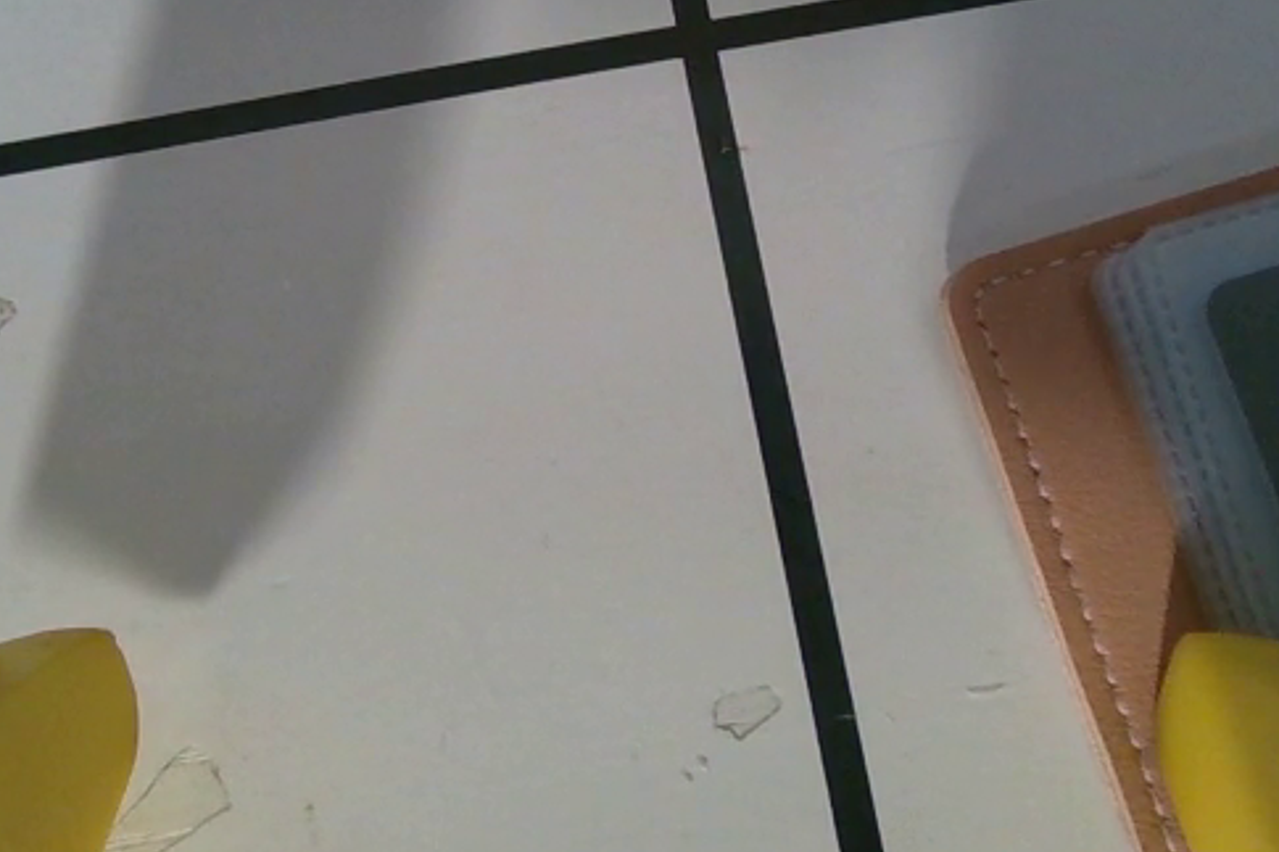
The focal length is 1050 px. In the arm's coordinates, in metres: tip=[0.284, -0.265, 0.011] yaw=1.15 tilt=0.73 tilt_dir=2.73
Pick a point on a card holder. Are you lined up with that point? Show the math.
Card holder: at (1082, 460)
Going straight down, the gripper lands at: (643, 680)
Gap right in the image ≈ 0.042 m
Gap up in the image ≈ 0.021 m
Image right, in the arm's axes = (cos(yaw), sin(yaw)) = (cos(1.15), sin(1.15)) = (0.408, 0.913)
Image up, in the arm's axes = (-sin(yaw), cos(yaw)) = (-0.913, 0.408)
Move = gap right · image right + gap up · image up = 0.042 · (0.408, 0.913) + 0.021 · (-0.913, 0.408) = (-0.002, 0.047) m
Goal = tip + move = (0.284, -0.265) + (-0.002, 0.047) = (0.282, -0.218) m
Length of the move = √((-0.002)² + 0.047²) = 0.047 m
Lined up (within 0.02 m)? 0.047 ≥ 0.02, so no
